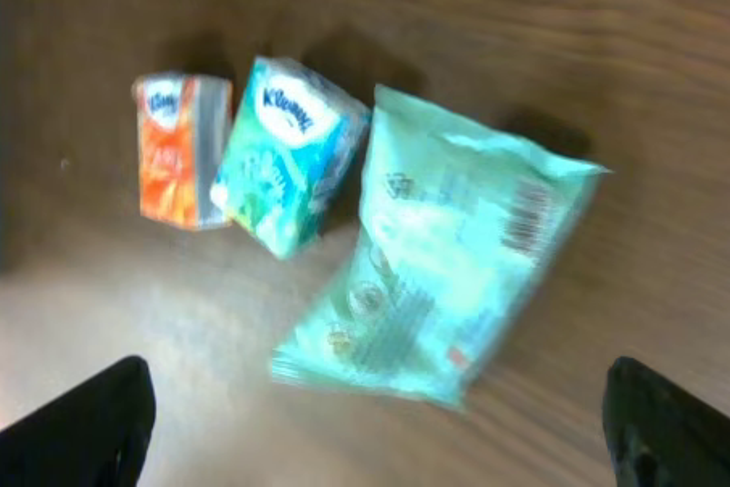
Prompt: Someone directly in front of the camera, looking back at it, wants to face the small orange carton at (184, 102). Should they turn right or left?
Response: right

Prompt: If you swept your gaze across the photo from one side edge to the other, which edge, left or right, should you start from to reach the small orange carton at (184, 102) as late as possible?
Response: right

